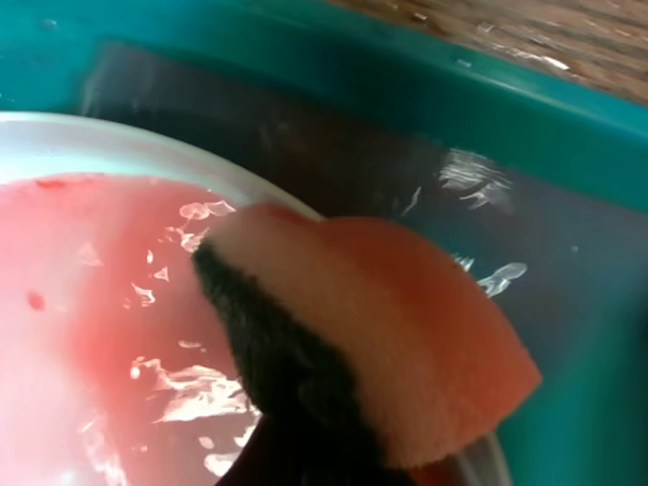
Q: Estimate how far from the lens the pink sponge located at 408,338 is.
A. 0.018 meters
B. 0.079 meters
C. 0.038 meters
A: B
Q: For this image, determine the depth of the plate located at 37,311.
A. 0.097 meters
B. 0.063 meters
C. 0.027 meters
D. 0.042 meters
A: A
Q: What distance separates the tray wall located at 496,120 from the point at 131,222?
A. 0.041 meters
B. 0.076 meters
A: B
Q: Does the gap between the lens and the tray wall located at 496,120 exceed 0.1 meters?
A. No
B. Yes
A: A
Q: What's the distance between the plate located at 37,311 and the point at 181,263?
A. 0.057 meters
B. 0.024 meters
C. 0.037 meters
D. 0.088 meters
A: C
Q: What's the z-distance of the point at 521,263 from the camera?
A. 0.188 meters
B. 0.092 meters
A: B
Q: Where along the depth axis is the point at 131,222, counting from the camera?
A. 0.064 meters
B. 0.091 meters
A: B
